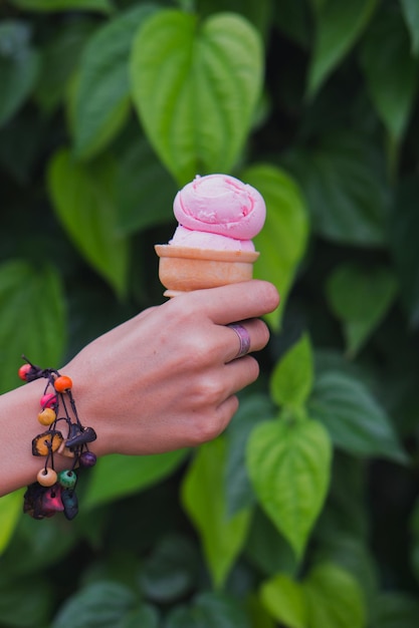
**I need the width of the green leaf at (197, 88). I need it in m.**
0.088 metres

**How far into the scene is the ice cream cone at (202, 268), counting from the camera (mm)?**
680 millimetres

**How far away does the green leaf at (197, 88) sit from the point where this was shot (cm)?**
94.3 centimetres

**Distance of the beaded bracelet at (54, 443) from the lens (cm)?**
66.8 centimetres

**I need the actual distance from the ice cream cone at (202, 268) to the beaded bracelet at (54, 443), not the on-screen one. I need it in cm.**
11.4 centimetres

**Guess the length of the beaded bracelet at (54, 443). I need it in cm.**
7.1 centimetres

